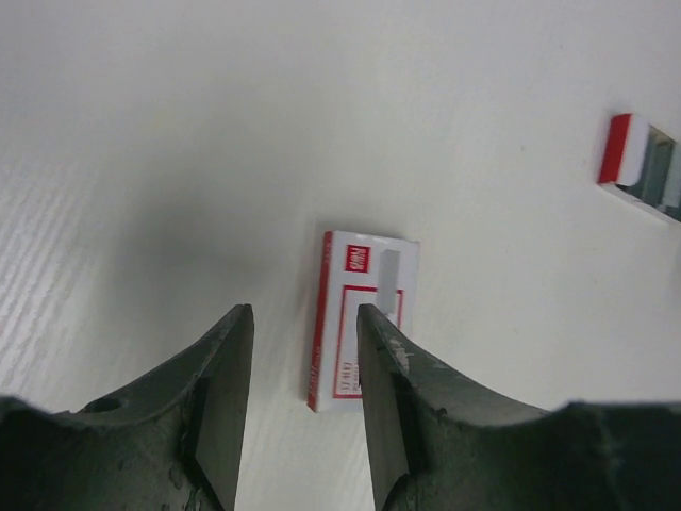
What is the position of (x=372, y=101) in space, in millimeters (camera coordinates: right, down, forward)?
(13, -63, 188)

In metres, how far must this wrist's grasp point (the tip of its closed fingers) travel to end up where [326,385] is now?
0.04

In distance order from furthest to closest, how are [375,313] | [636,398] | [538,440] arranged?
[636,398] > [375,313] > [538,440]

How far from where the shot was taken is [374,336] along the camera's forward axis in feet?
0.37

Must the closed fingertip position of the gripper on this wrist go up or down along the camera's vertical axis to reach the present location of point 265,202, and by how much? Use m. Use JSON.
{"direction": "up", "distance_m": 0.039}

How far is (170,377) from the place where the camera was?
85mm

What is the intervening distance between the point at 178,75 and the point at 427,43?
0.11 m

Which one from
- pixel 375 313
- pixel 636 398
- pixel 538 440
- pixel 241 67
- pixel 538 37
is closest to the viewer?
pixel 538 440

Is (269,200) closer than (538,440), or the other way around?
(538,440)

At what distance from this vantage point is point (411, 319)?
18.6cm

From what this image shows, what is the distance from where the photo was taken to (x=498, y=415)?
65mm

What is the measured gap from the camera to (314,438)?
18.1 cm

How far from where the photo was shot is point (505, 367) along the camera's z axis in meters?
0.22

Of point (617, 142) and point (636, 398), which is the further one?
point (636, 398)

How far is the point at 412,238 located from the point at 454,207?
0.03 metres

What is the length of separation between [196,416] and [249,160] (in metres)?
0.11

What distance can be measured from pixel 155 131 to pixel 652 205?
25.2 cm

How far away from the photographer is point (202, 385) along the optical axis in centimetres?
8.2

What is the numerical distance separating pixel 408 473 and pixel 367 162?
0.13 m

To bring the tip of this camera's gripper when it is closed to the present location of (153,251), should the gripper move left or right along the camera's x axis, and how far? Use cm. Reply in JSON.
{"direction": "left", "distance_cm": 5.2}

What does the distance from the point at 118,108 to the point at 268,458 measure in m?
0.14

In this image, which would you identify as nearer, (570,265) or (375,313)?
(375,313)

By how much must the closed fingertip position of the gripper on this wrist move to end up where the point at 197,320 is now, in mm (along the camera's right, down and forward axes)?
(-39, 4, 11)

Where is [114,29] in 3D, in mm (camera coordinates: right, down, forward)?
(-73, -73, 144)

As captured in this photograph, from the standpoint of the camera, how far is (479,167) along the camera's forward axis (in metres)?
0.21

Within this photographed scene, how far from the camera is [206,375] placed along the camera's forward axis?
87 millimetres

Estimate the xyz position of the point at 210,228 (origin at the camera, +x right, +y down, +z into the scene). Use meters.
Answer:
(-0.046, -0.010, 0.160)
